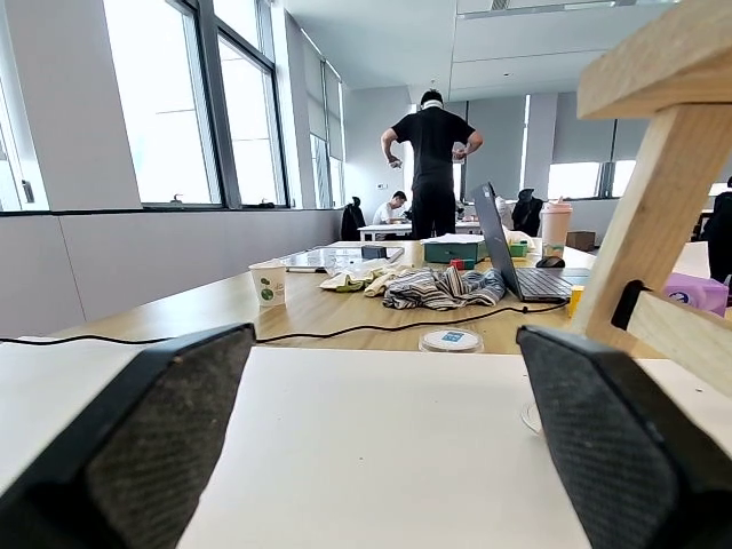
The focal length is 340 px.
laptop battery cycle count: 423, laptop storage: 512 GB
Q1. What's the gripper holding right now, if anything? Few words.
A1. Nothing, jaws are open

Q2. Estimate the distance between the camera and the paper cup @ (x=269, y=283). Report lengths in cm. Leave out the unit.
A2. 74.2

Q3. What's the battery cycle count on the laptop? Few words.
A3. 423 cycles

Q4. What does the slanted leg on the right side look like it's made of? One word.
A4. Wood

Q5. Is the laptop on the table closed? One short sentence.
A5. No, its lid is open.

Q6. The crossbar @ (x=686, y=334) — depth (cm)? Leave out the unit.
A6. 15.6

